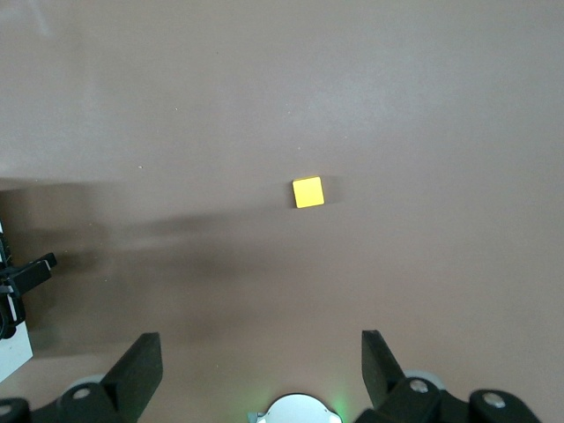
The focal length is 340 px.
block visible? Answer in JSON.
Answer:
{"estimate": true}
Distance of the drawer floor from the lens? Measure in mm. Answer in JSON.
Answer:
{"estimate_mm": null}
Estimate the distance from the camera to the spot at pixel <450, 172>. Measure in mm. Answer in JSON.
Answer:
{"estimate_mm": 641}
